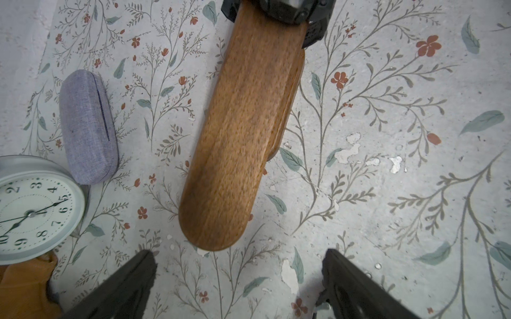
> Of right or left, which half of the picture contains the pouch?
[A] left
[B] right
[A] left
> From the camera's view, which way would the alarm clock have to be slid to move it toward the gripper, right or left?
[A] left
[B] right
[B] right
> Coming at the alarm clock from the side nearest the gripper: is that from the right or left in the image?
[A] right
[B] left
[A] right
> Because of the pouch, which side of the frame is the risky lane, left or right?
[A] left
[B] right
[A] left
